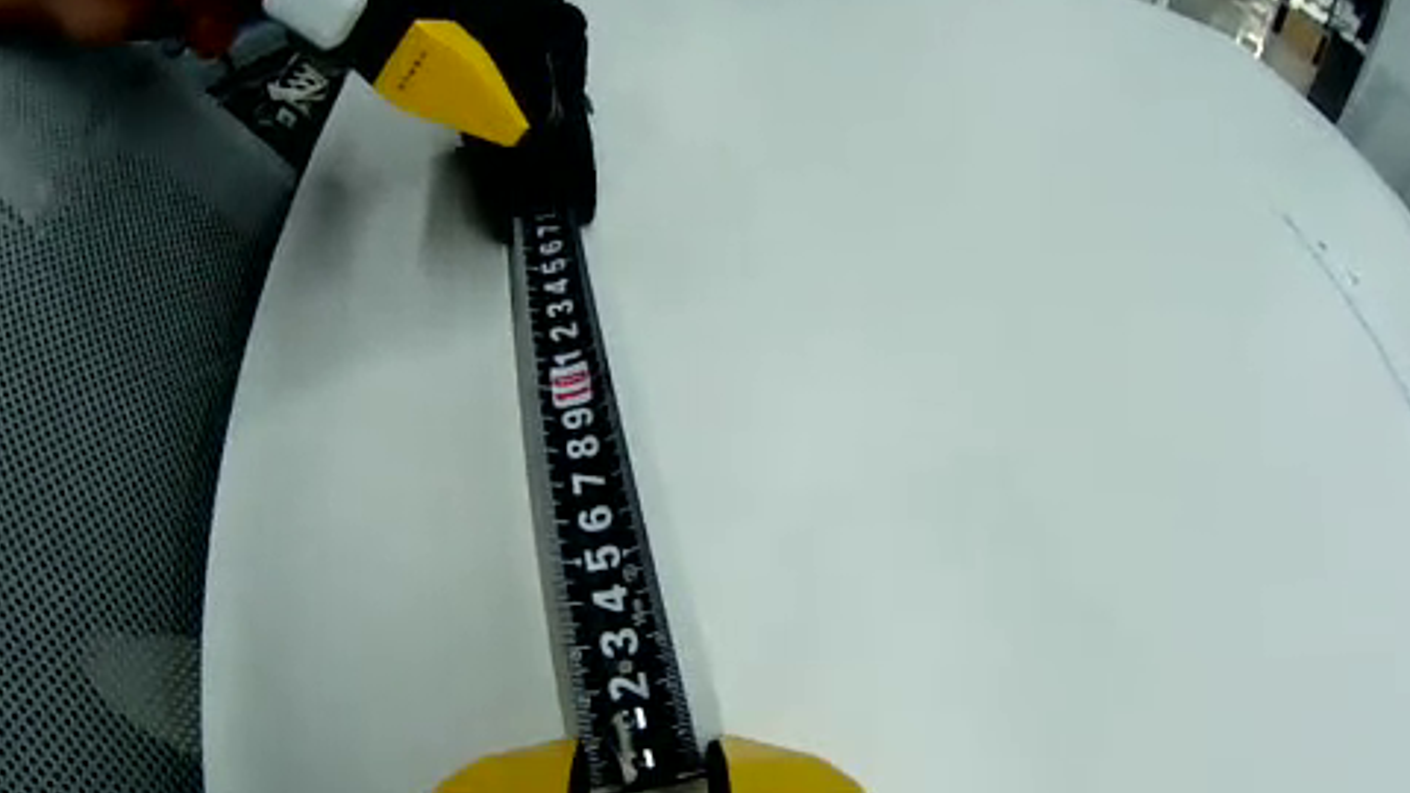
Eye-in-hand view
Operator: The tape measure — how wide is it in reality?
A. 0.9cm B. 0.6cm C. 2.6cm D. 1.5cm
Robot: C
